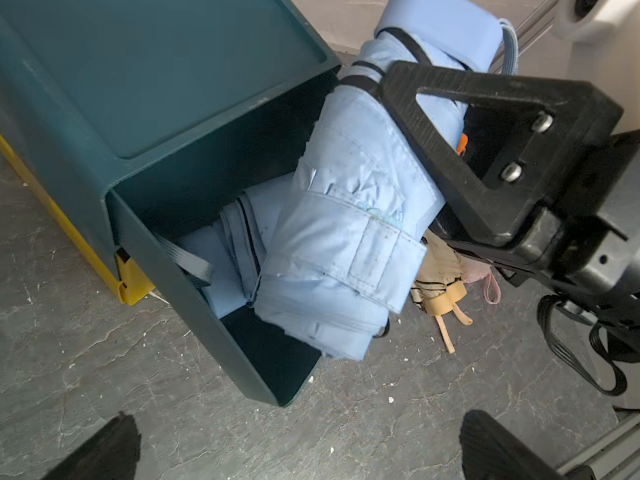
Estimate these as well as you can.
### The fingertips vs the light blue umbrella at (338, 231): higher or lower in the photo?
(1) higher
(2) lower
2

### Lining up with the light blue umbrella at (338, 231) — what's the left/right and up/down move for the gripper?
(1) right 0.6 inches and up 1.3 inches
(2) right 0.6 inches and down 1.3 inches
1

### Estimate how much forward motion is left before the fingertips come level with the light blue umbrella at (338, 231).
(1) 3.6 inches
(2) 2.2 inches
2

